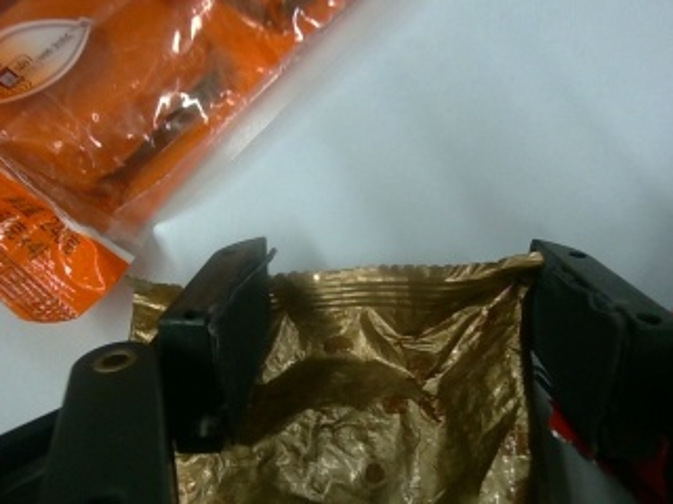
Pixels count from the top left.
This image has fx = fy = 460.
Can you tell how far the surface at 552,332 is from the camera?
3.1 in
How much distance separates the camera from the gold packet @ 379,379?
3.3 in
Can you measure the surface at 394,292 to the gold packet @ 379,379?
0.6 in
